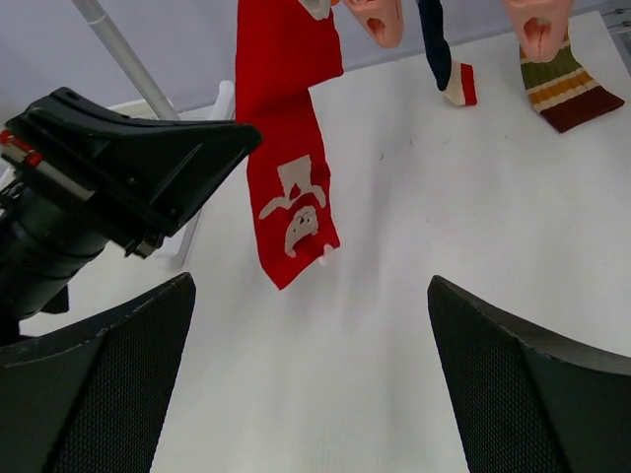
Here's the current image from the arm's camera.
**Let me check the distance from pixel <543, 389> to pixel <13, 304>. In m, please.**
0.293m.

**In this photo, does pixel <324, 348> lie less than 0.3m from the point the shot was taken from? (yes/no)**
No.

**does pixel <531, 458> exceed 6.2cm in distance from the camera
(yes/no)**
Yes.

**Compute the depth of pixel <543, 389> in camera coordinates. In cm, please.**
7.4cm.

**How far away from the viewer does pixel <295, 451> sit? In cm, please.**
35.8cm.

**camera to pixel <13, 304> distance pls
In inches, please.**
9.6in.

